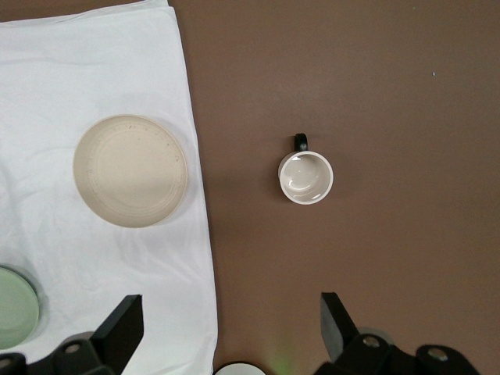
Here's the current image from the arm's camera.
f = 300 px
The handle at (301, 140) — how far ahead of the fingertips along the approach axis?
~0.415 m
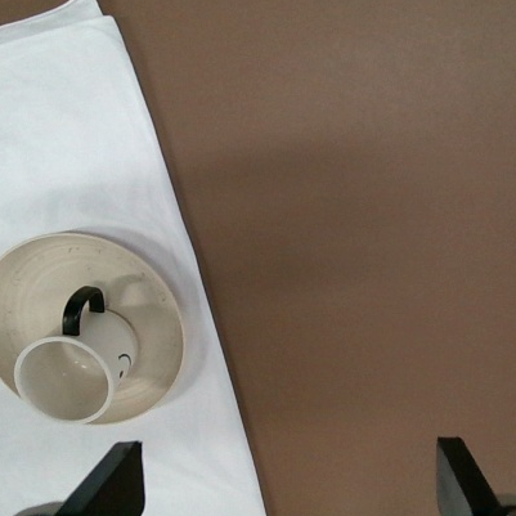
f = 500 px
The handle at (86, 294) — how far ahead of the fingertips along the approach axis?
~0.332 m
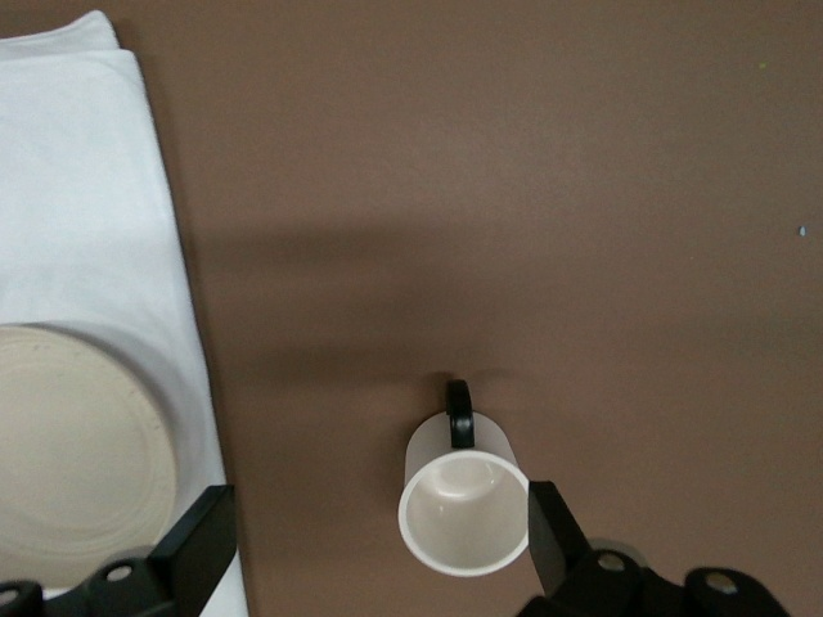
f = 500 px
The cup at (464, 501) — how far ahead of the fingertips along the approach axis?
~0.246 m
